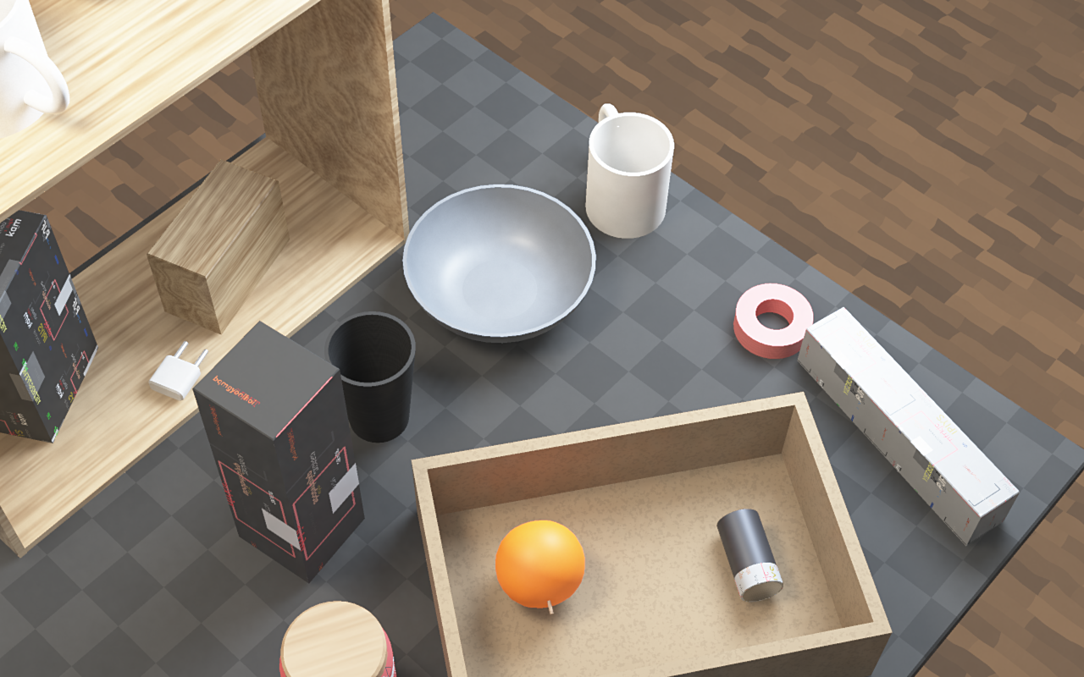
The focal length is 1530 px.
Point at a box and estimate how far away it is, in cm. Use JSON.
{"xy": [907, 426], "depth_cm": 117.1}
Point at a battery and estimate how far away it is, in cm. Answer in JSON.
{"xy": [749, 555], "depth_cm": 112.0}
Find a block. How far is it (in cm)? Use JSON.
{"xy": [219, 246], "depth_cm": 121.3}
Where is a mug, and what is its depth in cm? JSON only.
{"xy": [25, 70], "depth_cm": 93.7}
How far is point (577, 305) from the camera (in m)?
1.233
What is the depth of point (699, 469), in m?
1.198
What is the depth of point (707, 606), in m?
1.131
